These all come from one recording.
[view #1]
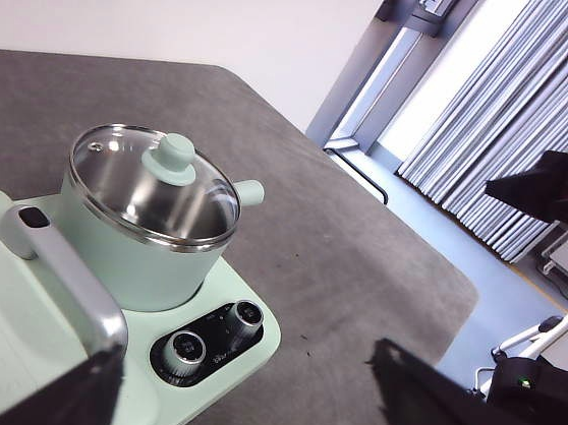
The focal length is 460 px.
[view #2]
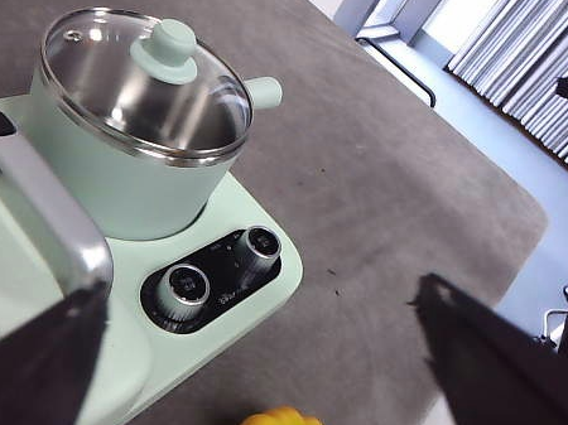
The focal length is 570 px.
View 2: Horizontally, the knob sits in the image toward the left.
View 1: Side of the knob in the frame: left.
